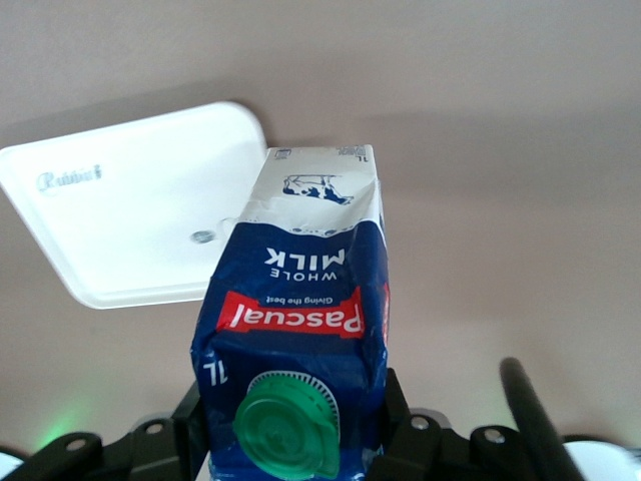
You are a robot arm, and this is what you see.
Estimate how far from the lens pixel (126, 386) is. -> I'd say 0.603 meters.
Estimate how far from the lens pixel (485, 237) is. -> I'd say 0.410 meters.
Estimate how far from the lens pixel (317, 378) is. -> I'd say 0.112 meters.
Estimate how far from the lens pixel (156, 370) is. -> I'd say 0.576 meters.
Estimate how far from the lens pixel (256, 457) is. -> I'd say 0.116 meters.
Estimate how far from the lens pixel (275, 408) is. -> I'd say 0.108 meters.
